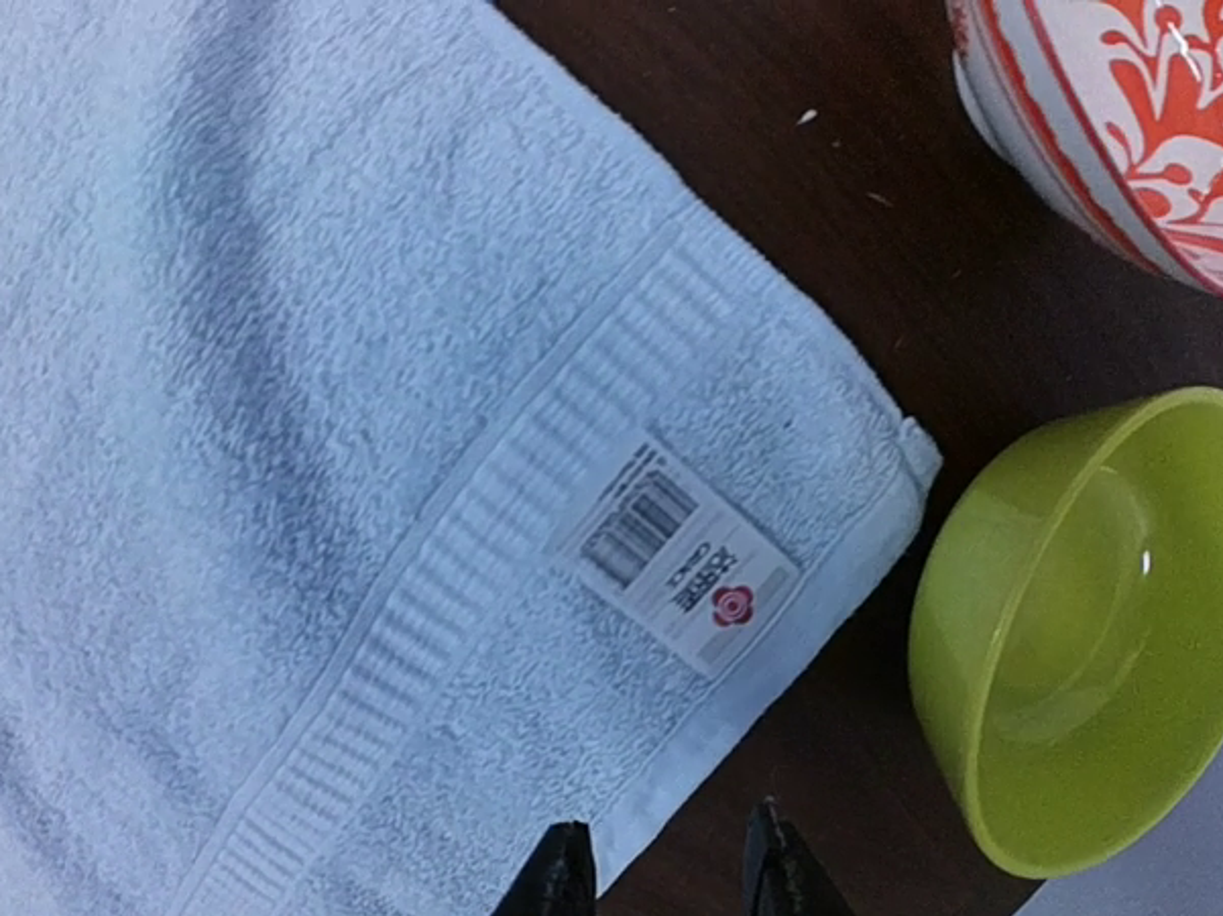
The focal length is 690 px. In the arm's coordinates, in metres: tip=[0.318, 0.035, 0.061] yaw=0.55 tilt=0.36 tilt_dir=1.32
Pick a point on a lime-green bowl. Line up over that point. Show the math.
Lime-green bowl: at (1095, 609)
Going straight down, the gripper lands at: (607, 706)
Error right in the picture ≈ 0.132 m
Error up in the picture ≈ 0.007 m
Picture right, in the arm's axes = (cos(yaw), sin(yaw)) = (cos(0.55), sin(0.55)) = (0.853, 0.523)
Picture up, in the arm's axes = (-sin(yaw), cos(yaw)) = (-0.523, 0.853)
Move = error right × picture right + error up × picture up = 0.132 × (0.853, 0.523) + 0.007 × (-0.523, 0.853) = (0.109, 0.075) m
Goal = tip + move = (0.318, 0.035) + (0.109, 0.075) = (0.427, 0.110) m
Length of the move = √(0.109² + 0.075²) = 0.132 m
Lined up before the move (within 0.02 m)? 0.132 ≥ 0.02, so no
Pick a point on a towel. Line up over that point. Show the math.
Towel: at (395, 381)
Going straight down, the gripper lands at: (607, 706)
Error right in the picture ≈ -0.038 m
Error up in the picture ≈ 0.069 m
Picture right, in the arm's axes = (cos(yaw), sin(yaw)) = (cos(0.55), sin(0.55)) = (0.853, 0.523)
Picture up, in the arm's axes = (-sin(yaw), cos(yaw)) = (-0.523, 0.853)
Move = error right × picture right + error up × picture up = -0.038 × (0.853, 0.523) + 0.069 × (-0.523, 0.853) = (-0.069, 0.039) m
Goal = tip + move = (0.318, 0.035) + (-0.069, 0.039) = (0.249, 0.074) m
Length of the move = √((-0.069)² + 0.039²) = 0.079 m
Lined up before the move (within 0.02 m)? 0.079 ≥ 0.02, so no
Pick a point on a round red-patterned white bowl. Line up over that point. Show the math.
Round red-patterned white bowl: at (1146, 112)
Going straight down, the gripper lands at: (607, 706)
Error right in the picture ≈ 0.139 m
Error up in the picture ≈ 0.141 m
Picture right, in the arm's axes = (cos(yaw), sin(yaw)) = (cos(0.55), sin(0.55)) = (0.853, 0.523)
Picture up, in the arm's axes = (-sin(yaw), cos(yaw)) = (-0.523, 0.853)
Move = error right × picture right + error up × picture up = 0.139 × (0.853, 0.523) + 0.141 × (-0.523, 0.853) = (0.045, 0.193) m
Goal = tip + move = (0.318, 0.035) + (0.045, 0.193) = (0.363, 0.228) m
Length of the move = √(0.045² + 0.193²) = 0.198 m
Lined up before the move (within 0.02 m)? 0.198 ≥ 0.02, so no
